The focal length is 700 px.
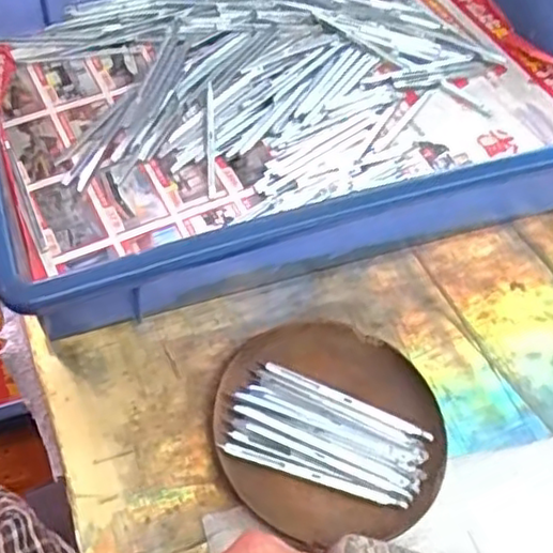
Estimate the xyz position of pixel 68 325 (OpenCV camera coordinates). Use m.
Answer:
(-0.115, 0.027, 0.372)

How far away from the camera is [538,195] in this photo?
1.462 ft

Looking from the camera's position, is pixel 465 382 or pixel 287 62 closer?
pixel 465 382

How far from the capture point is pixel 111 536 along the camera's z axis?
331 millimetres

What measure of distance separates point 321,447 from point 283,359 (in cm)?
5.1

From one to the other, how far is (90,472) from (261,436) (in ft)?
0.288

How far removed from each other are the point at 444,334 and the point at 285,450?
0.126 metres

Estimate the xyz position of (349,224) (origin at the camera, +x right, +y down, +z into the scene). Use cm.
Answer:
(3.7, -2.8, 37.8)

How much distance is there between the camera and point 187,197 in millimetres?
441

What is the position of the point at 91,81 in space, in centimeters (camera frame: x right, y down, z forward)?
(-13.3, -13.9, 48.1)

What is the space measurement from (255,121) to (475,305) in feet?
0.605

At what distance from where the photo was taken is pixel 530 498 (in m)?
0.377

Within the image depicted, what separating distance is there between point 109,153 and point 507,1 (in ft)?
1.111

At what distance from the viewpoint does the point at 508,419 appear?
0.392 m

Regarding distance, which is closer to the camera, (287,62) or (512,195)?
(512,195)

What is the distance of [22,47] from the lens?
48.5 cm

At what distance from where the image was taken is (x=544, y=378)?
0.408m

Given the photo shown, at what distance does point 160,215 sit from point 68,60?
0.152m

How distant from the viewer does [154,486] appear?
34.7 centimetres

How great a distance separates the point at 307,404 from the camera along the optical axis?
14.45 inches
